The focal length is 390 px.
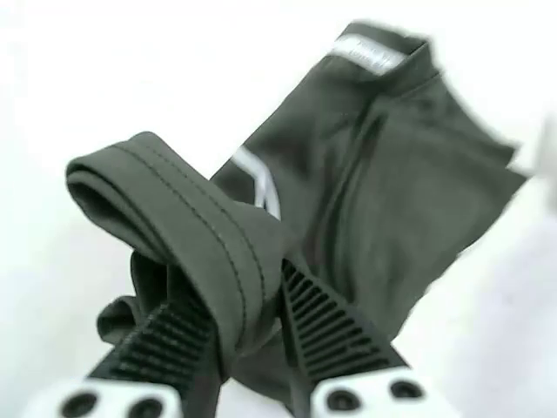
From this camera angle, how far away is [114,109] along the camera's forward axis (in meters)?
0.273

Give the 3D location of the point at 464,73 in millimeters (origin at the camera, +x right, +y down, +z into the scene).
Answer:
(116, -84, 247)

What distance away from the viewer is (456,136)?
0.747ft

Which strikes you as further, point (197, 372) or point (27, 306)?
point (27, 306)

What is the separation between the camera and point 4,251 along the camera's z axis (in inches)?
10.86

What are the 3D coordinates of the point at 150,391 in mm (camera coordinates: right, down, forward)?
(-23, 33, 72)

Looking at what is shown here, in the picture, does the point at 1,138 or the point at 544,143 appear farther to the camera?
the point at 1,138

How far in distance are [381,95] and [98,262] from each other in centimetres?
21.1

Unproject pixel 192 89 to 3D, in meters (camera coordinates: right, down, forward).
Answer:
(-0.058, -0.081, 0.267)

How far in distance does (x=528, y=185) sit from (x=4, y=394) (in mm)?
370

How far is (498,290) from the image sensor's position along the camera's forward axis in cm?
23.9

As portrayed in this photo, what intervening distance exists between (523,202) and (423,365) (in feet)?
0.381

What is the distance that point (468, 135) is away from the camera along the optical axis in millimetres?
230

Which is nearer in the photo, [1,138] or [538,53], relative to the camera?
[538,53]

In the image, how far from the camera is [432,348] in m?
0.241

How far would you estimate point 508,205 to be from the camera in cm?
23.3

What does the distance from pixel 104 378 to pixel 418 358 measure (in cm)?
21.2

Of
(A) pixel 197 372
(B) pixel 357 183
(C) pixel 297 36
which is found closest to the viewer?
(A) pixel 197 372

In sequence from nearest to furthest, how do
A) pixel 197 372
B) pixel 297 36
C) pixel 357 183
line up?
pixel 197 372, pixel 357 183, pixel 297 36

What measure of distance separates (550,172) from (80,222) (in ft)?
0.996

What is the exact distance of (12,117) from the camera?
0.282 metres

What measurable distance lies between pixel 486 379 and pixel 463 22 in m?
0.220

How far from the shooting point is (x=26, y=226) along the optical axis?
0.275 meters
